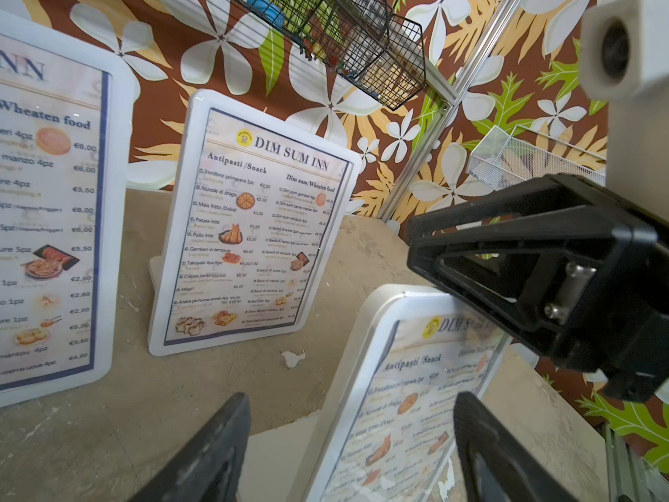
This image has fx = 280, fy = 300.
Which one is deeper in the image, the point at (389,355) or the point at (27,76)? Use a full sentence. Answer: Between the point at (27,76) and the point at (389,355), the greater distance from the camera belongs to the point at (27,76).
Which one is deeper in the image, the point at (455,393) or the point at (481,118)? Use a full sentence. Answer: Between the point at (481,118) and the point at (455,393), the greater distance from the camera belongs to the point at (481,118).
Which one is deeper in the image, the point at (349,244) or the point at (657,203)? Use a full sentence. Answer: Between the point at (657,203) and the point at (349,244), the greater distance from the camera belongs to the point at (349,244).
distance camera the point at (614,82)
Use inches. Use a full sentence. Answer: The distance between the lens and the point at (614,82) is 3.9 inches.
